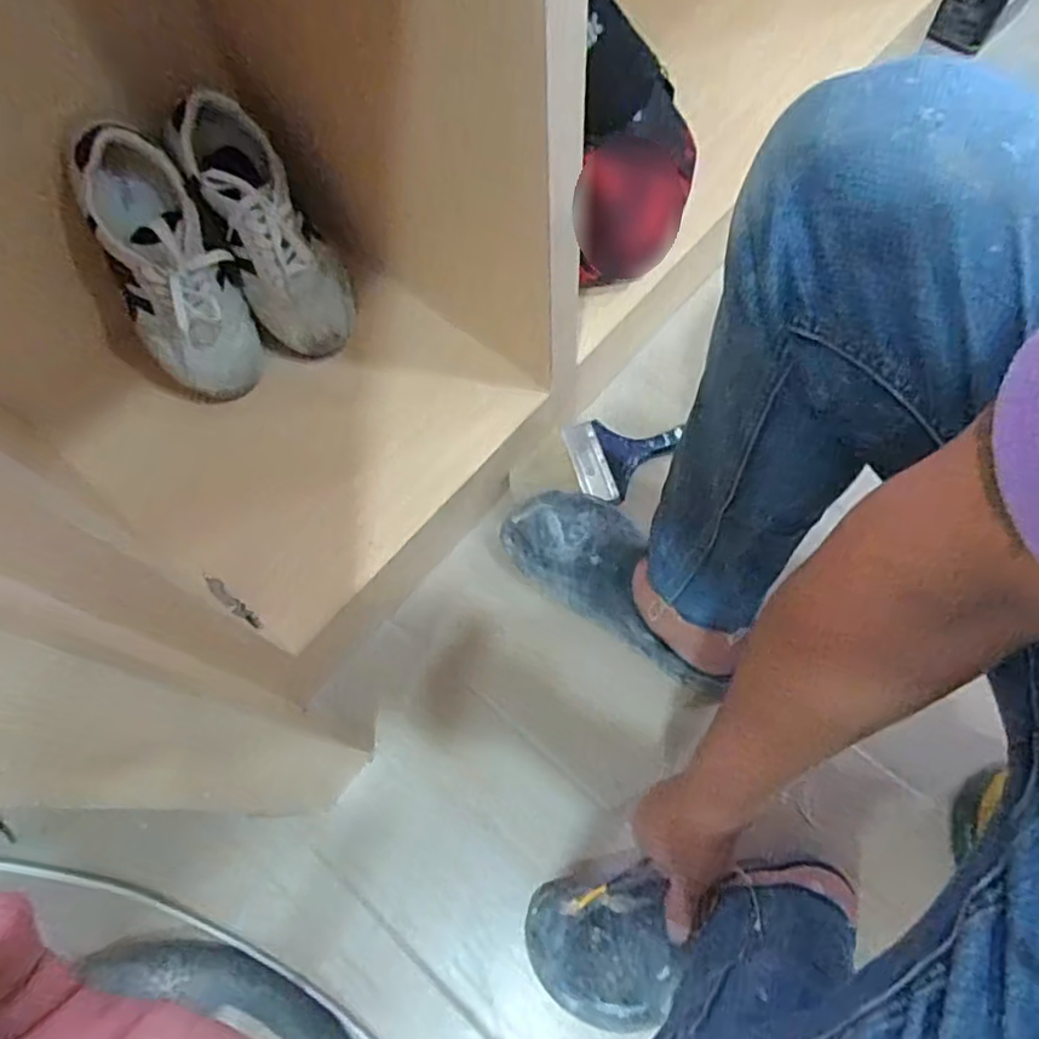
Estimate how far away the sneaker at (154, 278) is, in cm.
63.6
